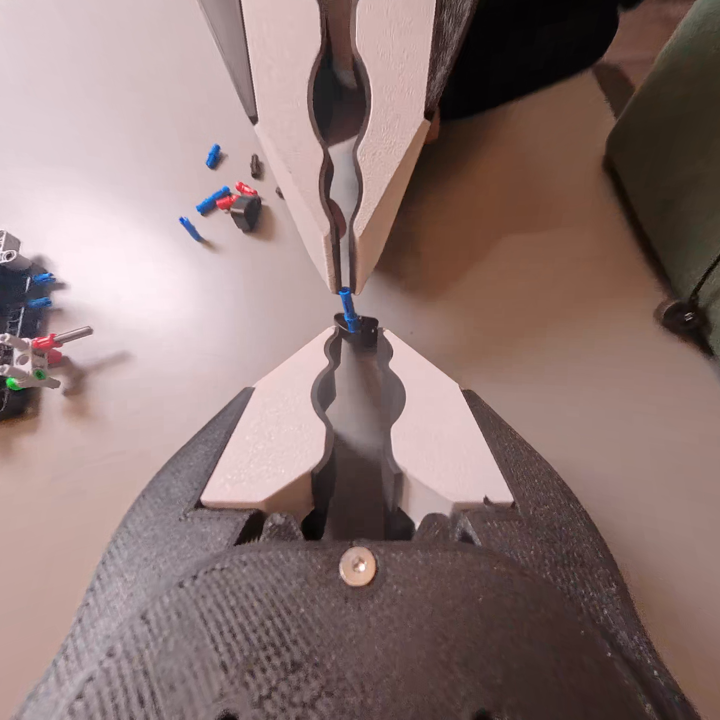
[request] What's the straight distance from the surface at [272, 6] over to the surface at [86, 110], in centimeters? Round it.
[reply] 22 cm
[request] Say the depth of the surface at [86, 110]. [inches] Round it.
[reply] 8 in
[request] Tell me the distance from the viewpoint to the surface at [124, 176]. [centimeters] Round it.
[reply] 20 cm
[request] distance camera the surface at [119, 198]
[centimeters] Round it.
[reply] 19 cm
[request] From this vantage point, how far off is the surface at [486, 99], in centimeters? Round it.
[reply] 20 cm
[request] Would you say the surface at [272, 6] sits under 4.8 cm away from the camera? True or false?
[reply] false
